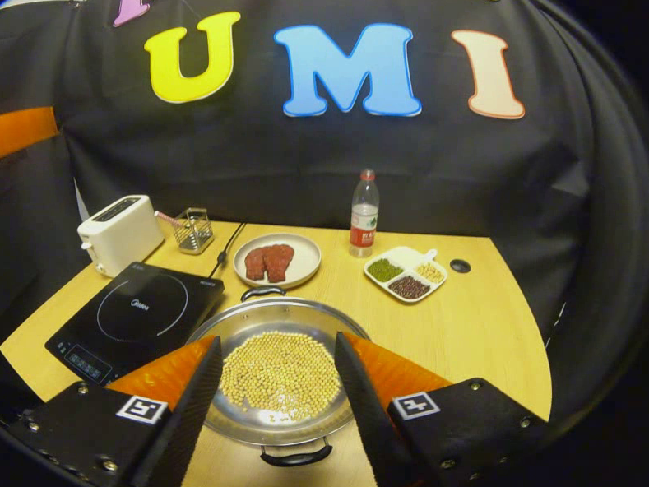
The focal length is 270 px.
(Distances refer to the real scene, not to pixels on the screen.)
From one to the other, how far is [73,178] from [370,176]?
0.962m

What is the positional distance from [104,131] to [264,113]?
1.789 feet

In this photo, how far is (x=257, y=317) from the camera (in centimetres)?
41.1

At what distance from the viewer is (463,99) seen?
508 mm

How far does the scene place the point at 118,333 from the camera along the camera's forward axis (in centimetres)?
31.6

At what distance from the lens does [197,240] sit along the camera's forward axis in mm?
644

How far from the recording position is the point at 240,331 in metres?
0.403

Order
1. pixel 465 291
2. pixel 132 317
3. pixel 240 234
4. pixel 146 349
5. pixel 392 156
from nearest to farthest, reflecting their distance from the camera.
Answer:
pixel 146 349 → pixel 132 317 → pixel 465 291 → pixel 392 156 → pixel 240 234

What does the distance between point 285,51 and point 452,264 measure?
726 mm

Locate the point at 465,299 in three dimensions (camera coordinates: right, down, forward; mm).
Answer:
(303, 134, 495)

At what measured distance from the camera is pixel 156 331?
0.343 m

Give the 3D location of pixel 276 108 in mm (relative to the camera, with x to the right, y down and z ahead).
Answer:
(-108, -391, 583)

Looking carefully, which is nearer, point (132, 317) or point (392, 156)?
point (132, 317)

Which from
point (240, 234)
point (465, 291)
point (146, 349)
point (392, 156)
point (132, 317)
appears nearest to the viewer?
point (146, 349)

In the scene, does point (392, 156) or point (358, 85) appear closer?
point (358, 85)

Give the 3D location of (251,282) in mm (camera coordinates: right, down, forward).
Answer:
(-150, 94, 529)

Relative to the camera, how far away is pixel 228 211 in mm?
768

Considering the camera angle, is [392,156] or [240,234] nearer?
[392,156]

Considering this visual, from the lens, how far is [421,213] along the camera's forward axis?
0.702m

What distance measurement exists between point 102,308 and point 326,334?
0.419m

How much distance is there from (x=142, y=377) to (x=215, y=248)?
2.080 ft

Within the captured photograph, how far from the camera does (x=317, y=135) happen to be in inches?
24.33

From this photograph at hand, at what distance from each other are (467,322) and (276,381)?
0.363 m
